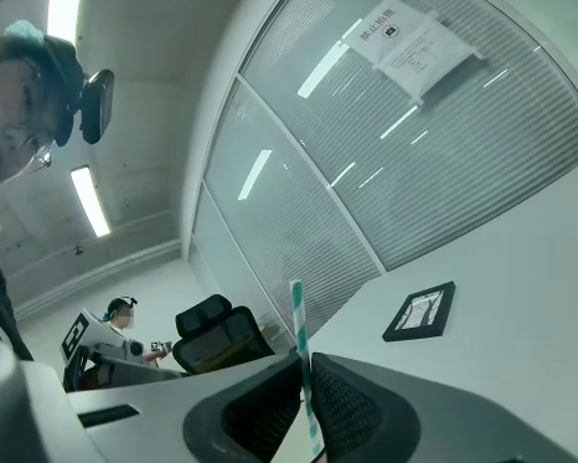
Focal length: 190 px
distance camera to the surface at 220,149: 160.7 cm.
shallower of the chair and the surface at 427,116: The surface at 427,116.
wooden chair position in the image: Not found.
